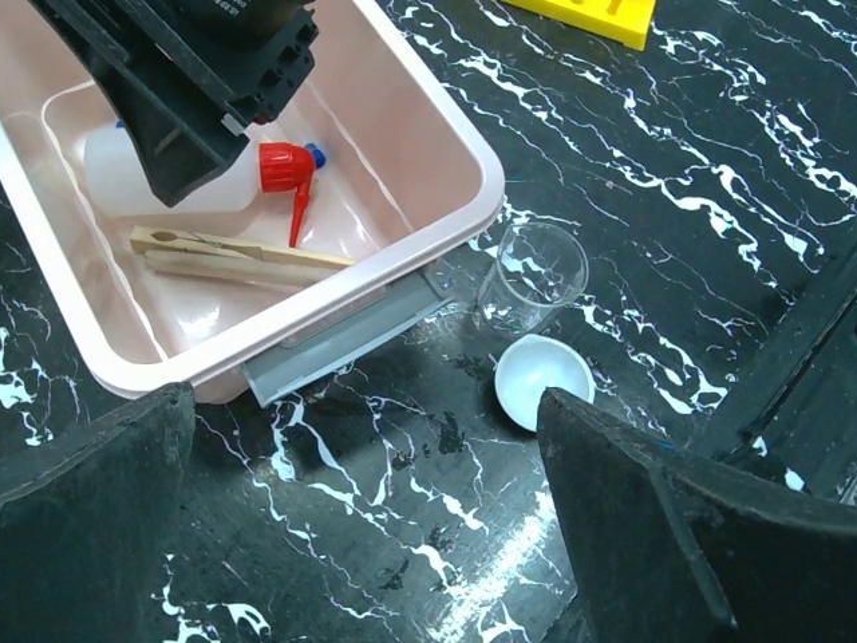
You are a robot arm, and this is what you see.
- How far to the side of the end effector does the white squeeze bottle seen at (125, 197) lie?
- 162mm to the left.
- How much approach distance remains between the fingertips and the white squeeze bottle seen at (125, 197)?
- 229mm.
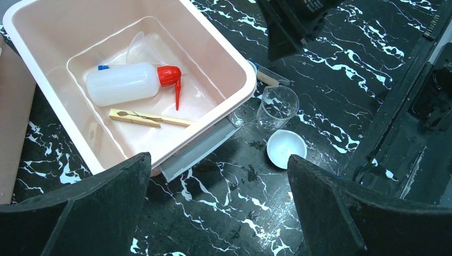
- How far to the side of the end effector does the white squeeze bottle seen at (129, 82) lie?
- 148mm to the left.
- How much approach distance remains between the fingertips and the white squeeze bottle seen at (129, 82)?
- 216mm.
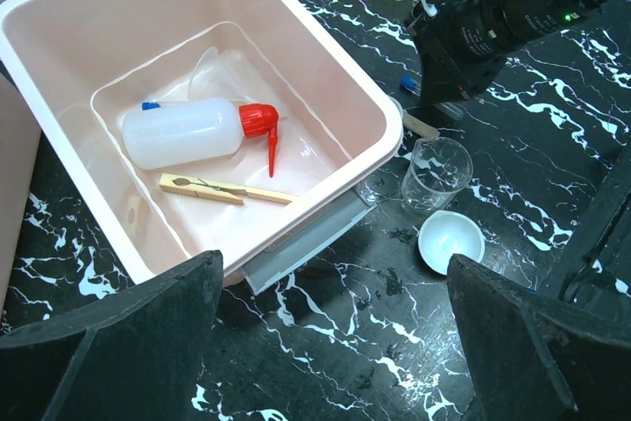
- How far to the side of the end effector does the white squeeze bottle seen at (194, 131) lie?
- 141mm to the left.
- How much approach distance remains between the fingertips and the white dish seen at (450, 236)?
- 144mm.
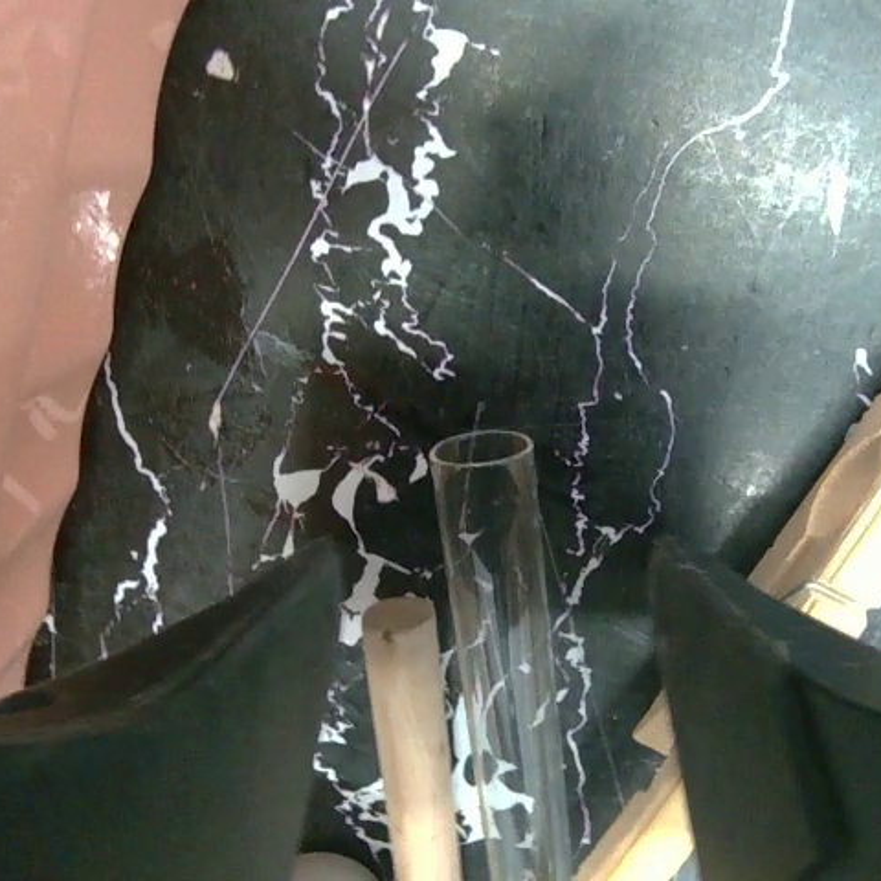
- How far to the side of the end effector does the thin tube seen at (479, 459) lie?
- 3mm to the right.
- How much approach distance remains between the fingertips and the thin tube seen at (479, 459)?
- 11mm.
